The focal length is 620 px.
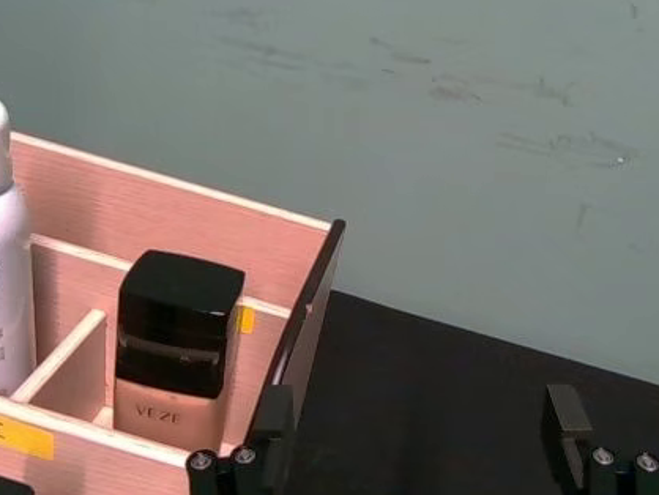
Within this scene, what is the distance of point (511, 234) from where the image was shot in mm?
428

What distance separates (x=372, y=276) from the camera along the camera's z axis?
1.555 ft

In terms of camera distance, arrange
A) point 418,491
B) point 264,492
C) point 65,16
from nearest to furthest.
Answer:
point 264,492 → point 418,491 → point 65,16

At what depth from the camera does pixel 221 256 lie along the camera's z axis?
11.90 inches

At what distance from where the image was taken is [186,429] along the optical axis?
0.236 meters

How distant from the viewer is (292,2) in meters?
0.381

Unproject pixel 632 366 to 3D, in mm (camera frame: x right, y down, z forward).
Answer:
(233, 92, 462)

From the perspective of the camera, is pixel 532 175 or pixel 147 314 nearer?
pixel 147 314

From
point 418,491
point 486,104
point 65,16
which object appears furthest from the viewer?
point 65,16

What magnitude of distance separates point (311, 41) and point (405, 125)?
81 mm

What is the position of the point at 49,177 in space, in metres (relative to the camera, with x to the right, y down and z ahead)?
(-0.131, -0.034, 0.303)

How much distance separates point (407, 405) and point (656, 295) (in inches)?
7.90

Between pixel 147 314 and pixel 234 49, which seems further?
pixel 234 49

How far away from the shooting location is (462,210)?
0.427 metres

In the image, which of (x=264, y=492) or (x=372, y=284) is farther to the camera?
(x=372, y=284)

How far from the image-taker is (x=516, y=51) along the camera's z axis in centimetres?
36.3

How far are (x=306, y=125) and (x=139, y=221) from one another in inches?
6.17

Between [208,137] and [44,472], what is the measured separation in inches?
10.62

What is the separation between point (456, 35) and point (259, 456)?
0.984 feet

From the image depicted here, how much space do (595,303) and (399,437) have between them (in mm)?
186

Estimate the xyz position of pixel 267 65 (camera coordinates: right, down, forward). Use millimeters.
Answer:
(-41, -120, 407)

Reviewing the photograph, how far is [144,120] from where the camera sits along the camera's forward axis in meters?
0.450

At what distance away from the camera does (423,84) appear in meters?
0.388
